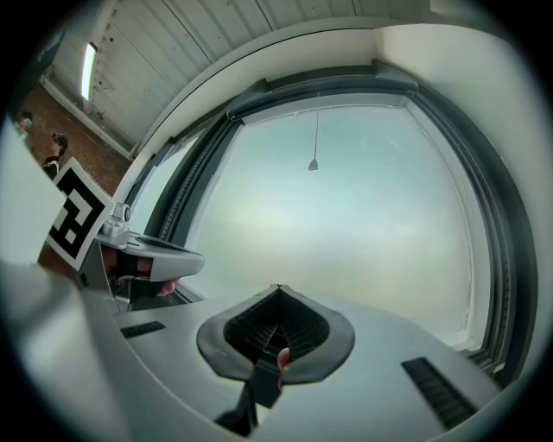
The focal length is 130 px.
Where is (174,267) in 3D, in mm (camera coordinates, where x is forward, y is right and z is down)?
(102, -100, 44)

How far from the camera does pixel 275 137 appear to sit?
43.7 centimetres

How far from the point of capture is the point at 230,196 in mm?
378

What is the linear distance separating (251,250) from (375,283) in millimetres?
244

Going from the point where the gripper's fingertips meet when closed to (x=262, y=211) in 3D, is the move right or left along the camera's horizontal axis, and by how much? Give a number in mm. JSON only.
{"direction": "left", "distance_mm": 33}

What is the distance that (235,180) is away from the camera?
0.403m

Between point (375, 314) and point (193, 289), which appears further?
point (193, 289)

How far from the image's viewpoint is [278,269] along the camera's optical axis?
0.238m

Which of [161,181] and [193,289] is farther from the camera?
[161,181]

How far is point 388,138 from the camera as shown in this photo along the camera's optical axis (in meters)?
0.270

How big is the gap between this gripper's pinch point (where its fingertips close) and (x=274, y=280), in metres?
0.138

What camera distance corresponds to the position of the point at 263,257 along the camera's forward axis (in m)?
0.260

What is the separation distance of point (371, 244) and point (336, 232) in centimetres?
6.6

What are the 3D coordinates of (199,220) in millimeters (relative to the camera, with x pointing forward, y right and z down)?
(392, -264, -2)

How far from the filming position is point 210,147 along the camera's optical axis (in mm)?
450

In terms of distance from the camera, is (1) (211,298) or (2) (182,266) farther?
(1) (211,298)

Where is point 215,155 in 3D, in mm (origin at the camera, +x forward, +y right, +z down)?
(464, -256, -264)

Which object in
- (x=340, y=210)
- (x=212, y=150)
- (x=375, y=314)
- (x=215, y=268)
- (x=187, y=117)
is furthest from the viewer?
(x=187, y=117)

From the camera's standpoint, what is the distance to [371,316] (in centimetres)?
15.1

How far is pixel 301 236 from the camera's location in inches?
9.86

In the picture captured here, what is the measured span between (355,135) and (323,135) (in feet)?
0.320

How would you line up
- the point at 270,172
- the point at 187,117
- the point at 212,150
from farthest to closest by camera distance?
the point at 187,117 > the point at 212,150 > the point at 270,172

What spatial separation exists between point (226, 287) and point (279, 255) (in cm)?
14.0

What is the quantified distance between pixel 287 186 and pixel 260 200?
0.252 feet

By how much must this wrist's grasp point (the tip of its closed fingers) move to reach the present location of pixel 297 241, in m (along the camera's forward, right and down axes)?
(0.142, 0.043, -0.014)

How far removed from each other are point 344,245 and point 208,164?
0.517m

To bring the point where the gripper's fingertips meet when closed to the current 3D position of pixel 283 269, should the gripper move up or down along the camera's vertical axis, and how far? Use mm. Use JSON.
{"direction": "down", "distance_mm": 38}
